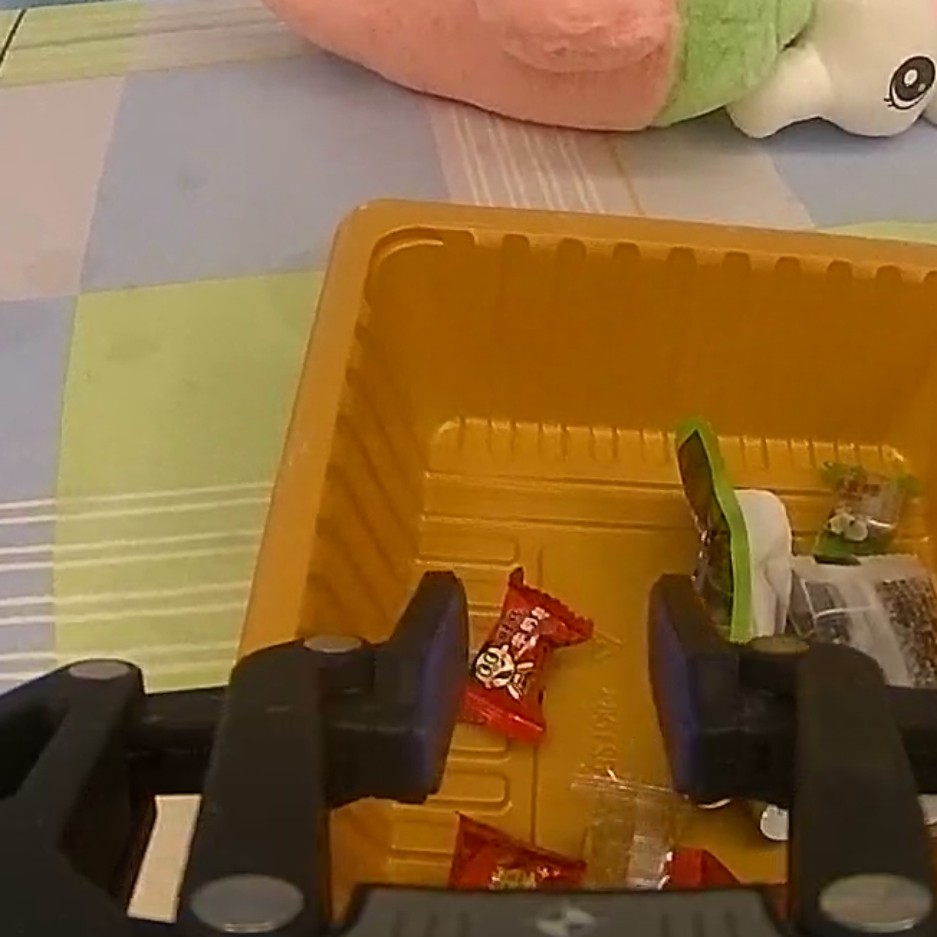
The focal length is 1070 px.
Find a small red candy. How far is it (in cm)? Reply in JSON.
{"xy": [520, 671], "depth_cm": 25.9}
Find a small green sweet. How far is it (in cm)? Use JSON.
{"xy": [858, 506], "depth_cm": 30.3}
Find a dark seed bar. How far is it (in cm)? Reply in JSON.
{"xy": [865, 614], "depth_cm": 26.9}
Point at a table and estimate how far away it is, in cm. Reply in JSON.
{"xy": [158, 348], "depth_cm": 35.1}
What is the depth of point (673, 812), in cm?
24.1
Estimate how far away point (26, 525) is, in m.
0.292
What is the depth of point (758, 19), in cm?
41.4
